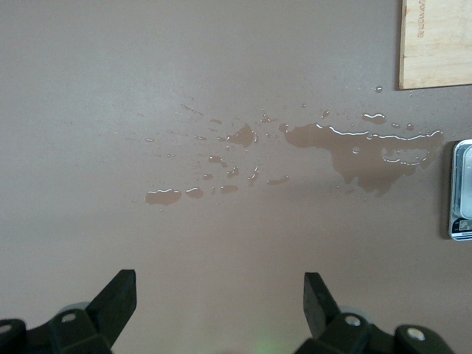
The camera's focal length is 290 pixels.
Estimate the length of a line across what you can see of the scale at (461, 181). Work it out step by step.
Actual size ≈ 20.0 cm
Edge pixels: (460, 141), (460, 240)
Apparent size = 240 - 141 = 99 px
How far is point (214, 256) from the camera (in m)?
0.604
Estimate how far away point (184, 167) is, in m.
0.561
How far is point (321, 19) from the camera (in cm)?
50.0
